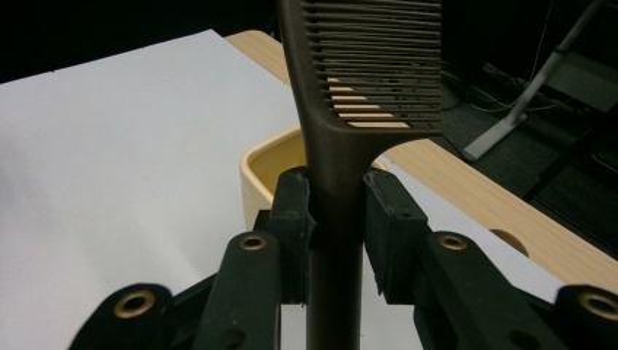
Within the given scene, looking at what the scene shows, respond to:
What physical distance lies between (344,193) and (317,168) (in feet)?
0.036

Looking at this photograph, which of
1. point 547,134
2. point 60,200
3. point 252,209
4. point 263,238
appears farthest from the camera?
point 547,134

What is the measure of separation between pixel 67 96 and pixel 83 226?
21.0 cm

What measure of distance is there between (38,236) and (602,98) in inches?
64.58

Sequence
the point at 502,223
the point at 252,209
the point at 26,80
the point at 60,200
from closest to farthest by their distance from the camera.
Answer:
the point at 252,209 < the point at 60,200 < the point at 502,223 < the point at 26,80

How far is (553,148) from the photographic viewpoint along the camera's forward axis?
1435 millimetres

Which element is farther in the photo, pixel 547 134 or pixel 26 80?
pixel 547 134

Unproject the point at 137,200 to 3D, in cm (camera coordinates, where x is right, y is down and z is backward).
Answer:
(-16.7, 2.5, -30.8)

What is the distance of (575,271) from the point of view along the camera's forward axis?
0.320 m

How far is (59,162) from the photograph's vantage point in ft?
1.079

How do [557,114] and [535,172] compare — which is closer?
[535,172]

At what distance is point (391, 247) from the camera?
0.242 feet

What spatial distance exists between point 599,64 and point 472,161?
53.0 cm

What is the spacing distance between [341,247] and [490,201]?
34.5 centimetres

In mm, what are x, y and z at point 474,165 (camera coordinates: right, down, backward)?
(693, -37, -1319)

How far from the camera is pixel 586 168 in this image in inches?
51.25

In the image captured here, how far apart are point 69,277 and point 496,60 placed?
79.45 inches

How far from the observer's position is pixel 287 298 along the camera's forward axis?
7.7 cm

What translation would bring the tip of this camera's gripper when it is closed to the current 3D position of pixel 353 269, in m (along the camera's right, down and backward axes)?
(0.005, 0.023, 0.014)

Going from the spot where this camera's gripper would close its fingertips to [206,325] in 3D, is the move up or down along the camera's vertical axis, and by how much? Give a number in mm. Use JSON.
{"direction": "down", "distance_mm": 17}

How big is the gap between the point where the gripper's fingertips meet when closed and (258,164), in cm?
11.8

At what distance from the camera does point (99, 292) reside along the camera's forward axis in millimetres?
249

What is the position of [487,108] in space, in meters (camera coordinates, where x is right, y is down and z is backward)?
(0.893, -0.328, -1.571)

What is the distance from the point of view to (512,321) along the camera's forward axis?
4.8 cm

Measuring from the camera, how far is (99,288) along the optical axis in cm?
25.1

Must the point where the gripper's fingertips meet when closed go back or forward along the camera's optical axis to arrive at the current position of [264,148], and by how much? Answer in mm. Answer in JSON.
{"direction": "forward", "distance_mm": 105}
